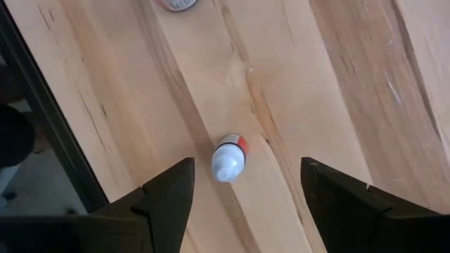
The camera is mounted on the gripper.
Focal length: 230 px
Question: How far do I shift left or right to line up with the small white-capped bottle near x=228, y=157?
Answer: left: 1.0cm

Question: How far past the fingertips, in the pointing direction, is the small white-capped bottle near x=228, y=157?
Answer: approx. 0.7cm

